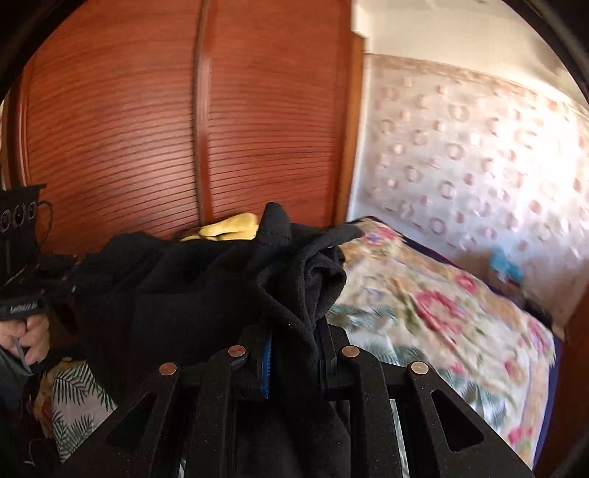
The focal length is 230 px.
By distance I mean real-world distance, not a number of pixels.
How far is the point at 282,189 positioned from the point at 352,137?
51.4 cm

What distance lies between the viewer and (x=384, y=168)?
1.899 metres

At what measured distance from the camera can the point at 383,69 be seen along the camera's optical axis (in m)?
1.467

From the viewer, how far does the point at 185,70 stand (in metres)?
0.466

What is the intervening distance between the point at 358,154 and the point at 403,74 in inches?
36.11

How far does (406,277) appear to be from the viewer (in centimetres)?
95.8

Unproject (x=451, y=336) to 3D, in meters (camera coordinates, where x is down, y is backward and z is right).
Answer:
(0.300, -0.668, 0.577)

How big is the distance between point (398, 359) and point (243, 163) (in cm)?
84.2

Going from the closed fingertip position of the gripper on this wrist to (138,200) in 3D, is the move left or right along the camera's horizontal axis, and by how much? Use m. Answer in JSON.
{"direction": "left", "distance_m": 0.459}

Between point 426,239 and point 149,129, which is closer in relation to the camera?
point 149,129

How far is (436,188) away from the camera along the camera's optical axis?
158.0 centimetres

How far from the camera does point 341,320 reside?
694 mm

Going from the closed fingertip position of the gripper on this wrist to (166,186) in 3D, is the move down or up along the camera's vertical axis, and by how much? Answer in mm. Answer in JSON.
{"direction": "up", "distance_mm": 244}

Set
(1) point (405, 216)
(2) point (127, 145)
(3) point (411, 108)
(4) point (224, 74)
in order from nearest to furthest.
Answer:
(2) point (127, 145)
(4) point (224, 74)
(3) point (411, 108)
(1) point (405, 216)

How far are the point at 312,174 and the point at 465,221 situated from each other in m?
1.326

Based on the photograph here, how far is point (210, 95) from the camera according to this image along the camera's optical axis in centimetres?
58.9

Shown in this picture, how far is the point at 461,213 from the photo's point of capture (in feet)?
4.817

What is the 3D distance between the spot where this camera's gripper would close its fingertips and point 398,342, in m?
0.634

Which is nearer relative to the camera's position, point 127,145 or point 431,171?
point 127,145

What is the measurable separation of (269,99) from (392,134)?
1.430m

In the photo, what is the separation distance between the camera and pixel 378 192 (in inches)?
79.98

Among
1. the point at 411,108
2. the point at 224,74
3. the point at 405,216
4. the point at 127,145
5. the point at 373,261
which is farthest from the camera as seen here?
the point at 405,216

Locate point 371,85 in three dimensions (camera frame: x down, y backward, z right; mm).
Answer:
(-1542, -1629, 721)

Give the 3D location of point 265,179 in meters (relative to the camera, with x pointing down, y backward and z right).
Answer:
(-0.309, -0.920, -0.112)

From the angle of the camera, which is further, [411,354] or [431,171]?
[431,171]

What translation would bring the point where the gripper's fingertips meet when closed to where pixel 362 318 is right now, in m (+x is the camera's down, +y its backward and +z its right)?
(0.167, -0.573, 0.222)

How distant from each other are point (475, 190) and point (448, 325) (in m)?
1.244
